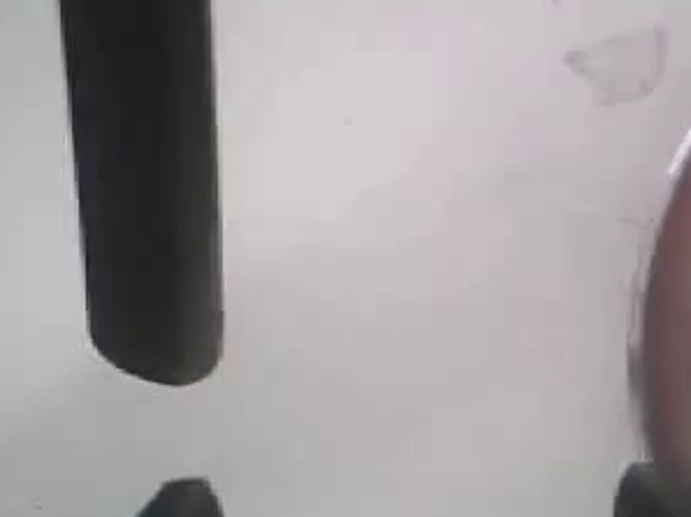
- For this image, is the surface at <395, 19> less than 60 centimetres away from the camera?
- yes
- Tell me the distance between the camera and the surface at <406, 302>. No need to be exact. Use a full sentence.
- In this image, the depth of the surface at <406, 302> is roughly 34 centimetres.
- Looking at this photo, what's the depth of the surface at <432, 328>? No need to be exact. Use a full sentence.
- Measured from the camera, the surface at <432, 328> is 34 centimetres away.
